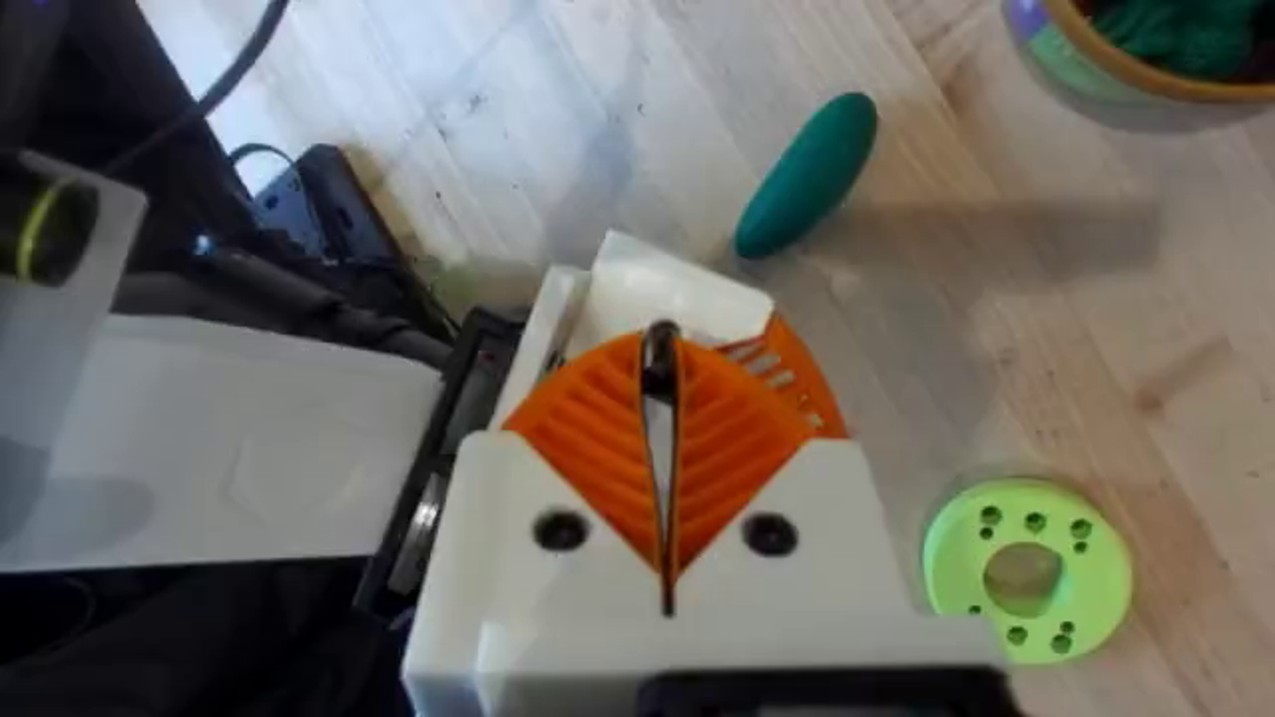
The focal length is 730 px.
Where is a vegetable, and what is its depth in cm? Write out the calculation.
Location: (807, 172)
Endpoints: (754, 257), (870, 95)
Size in the image = sqrt((870 - 754)**2 + (257 - 95)**2) = 199 px
Real size ~ 8.8 cm
Distance from the camera = focal length * real size / size in the image = 730 * 8.8 / 199 = 32.3 cm
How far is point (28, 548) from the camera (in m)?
0.15
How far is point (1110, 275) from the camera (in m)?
0.33
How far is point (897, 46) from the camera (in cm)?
33.6
